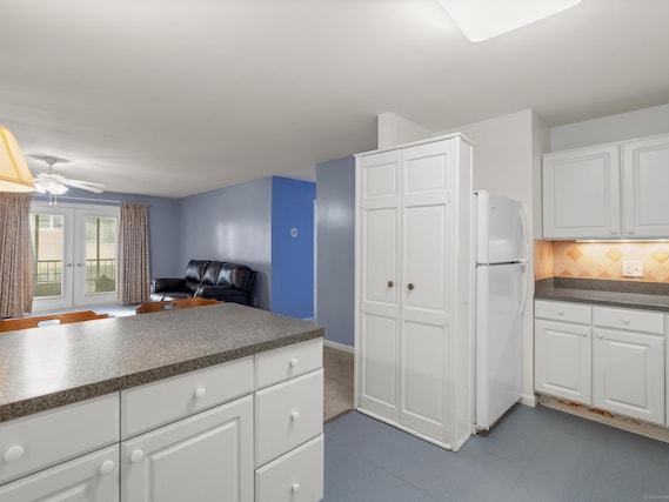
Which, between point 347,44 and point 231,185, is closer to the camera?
point 347,44

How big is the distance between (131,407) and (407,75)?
7.74ft

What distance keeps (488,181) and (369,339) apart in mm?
1772

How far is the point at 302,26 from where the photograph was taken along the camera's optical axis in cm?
181

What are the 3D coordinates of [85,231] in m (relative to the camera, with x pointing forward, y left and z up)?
(6.96, 5.07, 0.41)

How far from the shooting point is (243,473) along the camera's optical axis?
132 cm

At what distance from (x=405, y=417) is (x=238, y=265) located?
4374mm

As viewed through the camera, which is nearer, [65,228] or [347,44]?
[347,44]

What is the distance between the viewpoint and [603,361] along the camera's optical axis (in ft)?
8.32

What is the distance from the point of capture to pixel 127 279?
285 inches

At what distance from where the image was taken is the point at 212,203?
7.18m

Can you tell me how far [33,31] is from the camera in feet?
6.05

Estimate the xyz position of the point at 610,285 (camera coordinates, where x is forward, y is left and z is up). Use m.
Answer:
(3.02, -2.38, -0.29)

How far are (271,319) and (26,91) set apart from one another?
2.62 meters

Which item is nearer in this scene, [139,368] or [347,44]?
[139,368]

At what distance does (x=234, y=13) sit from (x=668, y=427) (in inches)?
142

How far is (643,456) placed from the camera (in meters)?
2.18

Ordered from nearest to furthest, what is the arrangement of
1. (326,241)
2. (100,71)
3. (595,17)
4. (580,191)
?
(595,17) → (100,71) → (580,191) → (326,241)

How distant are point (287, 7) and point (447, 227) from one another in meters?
1.53

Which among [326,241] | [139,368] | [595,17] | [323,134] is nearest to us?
[139,368]

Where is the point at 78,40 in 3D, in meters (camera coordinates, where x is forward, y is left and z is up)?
(1.93, 1.45, 1.19)

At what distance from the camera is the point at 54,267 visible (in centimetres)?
662

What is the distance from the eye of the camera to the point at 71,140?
3.73 meters
